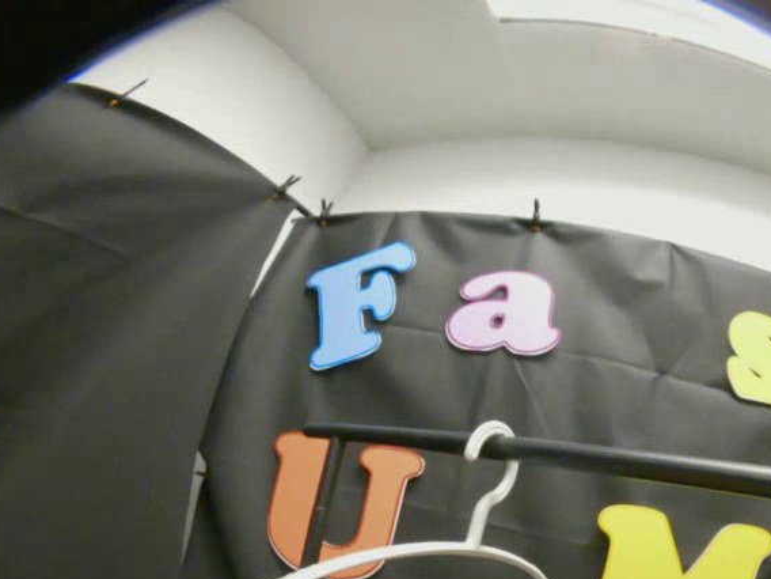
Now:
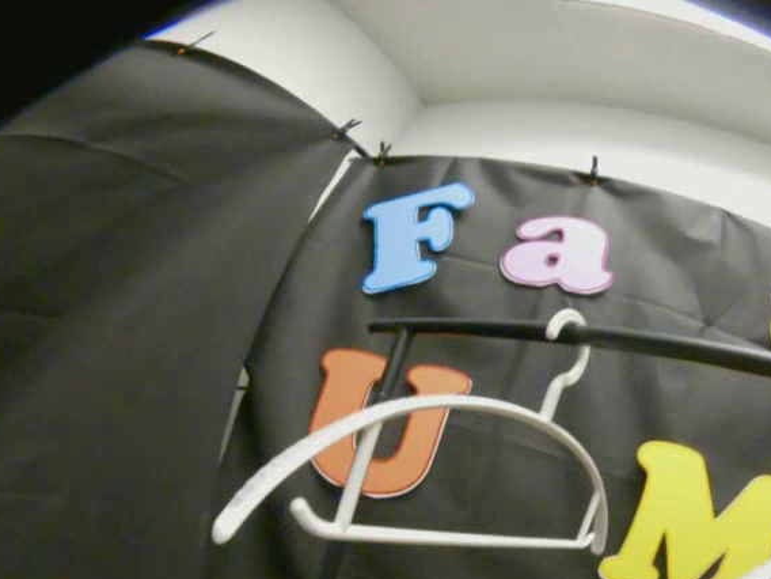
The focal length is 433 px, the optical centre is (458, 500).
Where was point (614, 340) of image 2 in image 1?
[540, 454]
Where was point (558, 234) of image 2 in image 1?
[502, 291]
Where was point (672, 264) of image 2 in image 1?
[620, 311]
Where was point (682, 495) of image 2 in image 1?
[647, 555]
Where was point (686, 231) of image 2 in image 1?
[632, 273]
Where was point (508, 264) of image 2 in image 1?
[453, 329]
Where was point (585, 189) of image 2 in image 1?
[528, 237]
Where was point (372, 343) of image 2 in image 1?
[322, 422]
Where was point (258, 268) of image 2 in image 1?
[204, 348]
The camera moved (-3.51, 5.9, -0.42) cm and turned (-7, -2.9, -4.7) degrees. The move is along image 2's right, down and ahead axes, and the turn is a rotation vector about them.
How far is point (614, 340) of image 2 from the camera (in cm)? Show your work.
Same point in image 1: (540, 454)
Lens distortion: too large to triangulate
Depth ≈ 23.7 cm
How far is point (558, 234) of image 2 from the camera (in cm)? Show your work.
Same point in image 1: (502, 291)
Lens distortion: too large to triangulate
Depth ≈ 69.6 cm
